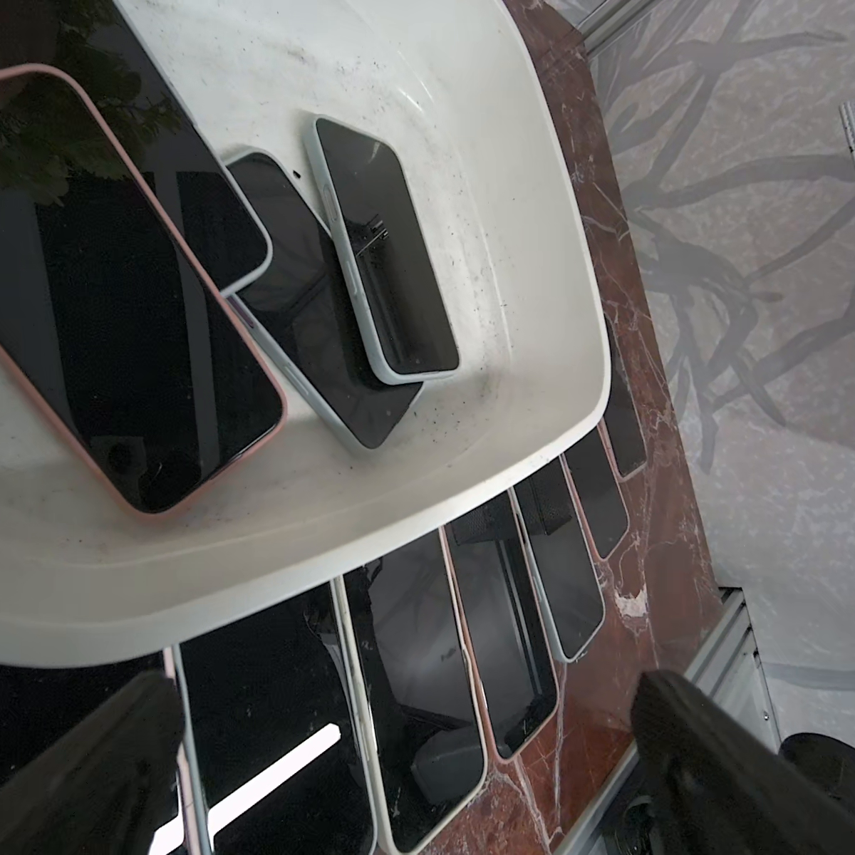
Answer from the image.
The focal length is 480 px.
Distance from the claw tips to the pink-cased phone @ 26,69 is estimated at 0.225 metres.
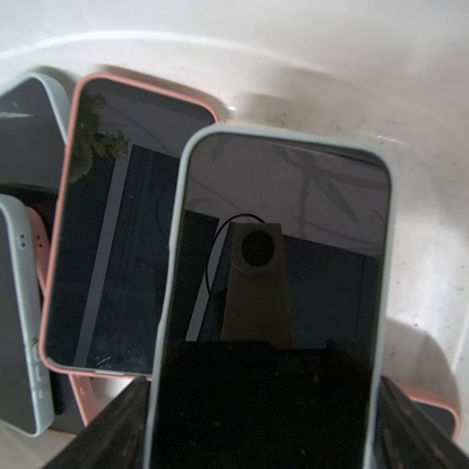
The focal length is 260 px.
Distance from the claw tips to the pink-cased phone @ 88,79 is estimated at 0.155 metres.
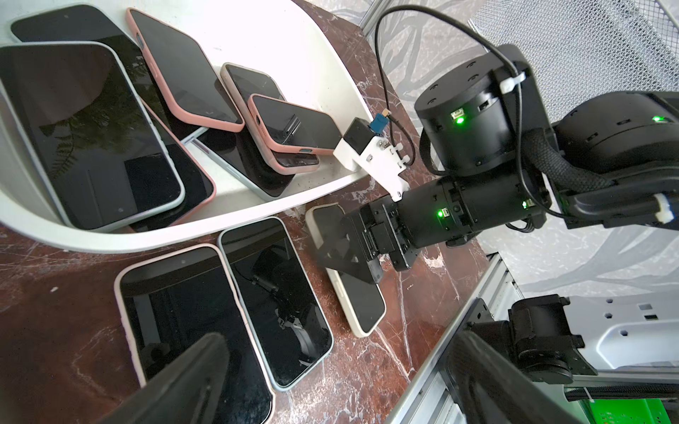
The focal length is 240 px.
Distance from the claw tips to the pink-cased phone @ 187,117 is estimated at 0.227 metres.
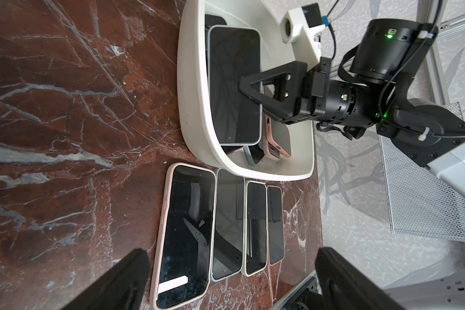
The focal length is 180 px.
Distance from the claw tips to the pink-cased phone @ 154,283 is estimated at 0.142 metres.
